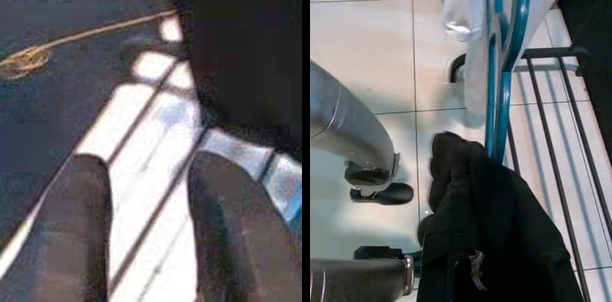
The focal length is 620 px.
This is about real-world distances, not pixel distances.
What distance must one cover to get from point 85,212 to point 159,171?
0.957 m

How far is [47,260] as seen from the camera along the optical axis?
7.1cm

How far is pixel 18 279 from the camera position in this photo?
0.236ft

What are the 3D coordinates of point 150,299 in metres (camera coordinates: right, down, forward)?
(-0.003, 0.219, 0.929)

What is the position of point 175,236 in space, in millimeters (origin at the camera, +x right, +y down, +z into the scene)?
(37, 131, 973)

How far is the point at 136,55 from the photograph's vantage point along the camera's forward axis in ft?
3.555

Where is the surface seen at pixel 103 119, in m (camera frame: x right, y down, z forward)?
(-0.086, -0.056, 1.097)

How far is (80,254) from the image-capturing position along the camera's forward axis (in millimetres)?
72

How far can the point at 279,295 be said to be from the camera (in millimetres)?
69

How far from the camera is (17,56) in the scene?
1.209 m

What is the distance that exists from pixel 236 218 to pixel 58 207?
23 millimetres

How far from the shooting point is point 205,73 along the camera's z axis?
88.1 centimetres

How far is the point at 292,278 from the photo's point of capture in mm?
71

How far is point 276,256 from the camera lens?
0.074 meters

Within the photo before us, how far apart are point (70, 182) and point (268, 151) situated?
88.7 centimetres
